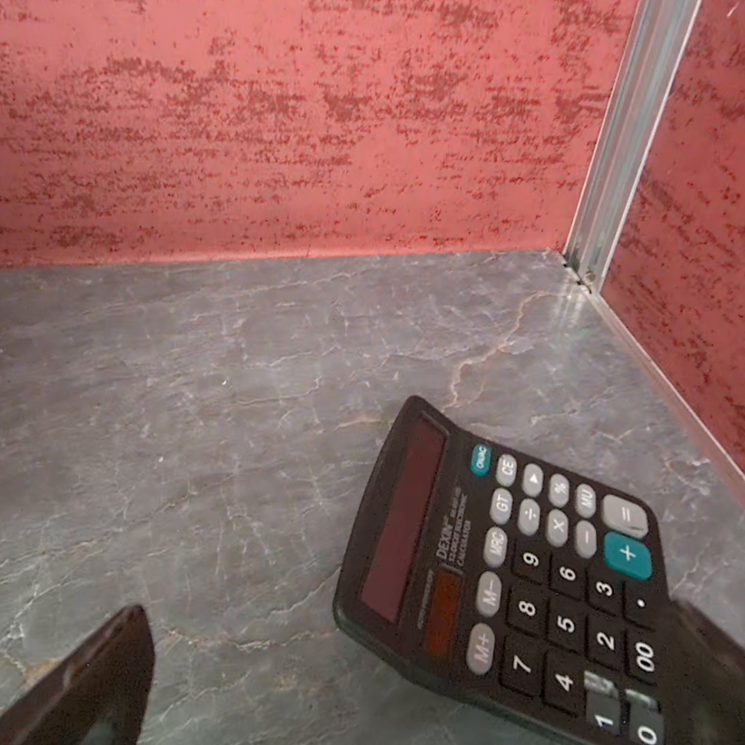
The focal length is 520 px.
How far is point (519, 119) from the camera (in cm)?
44.6
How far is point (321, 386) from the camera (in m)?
0.338
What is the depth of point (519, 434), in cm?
32.0
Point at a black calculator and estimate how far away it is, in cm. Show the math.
Position in the image: (505, 569)
Endpoints: (484, 707), (589, 479)
Span in the image = sqrt((589 - 484)^2 + (707 - 479)^2) = 251 px
Physical span ≈ 11.8 cm
Distance = focal length * physical span / span in the image = 520 * 11.8 / 251 = 24.4 cm
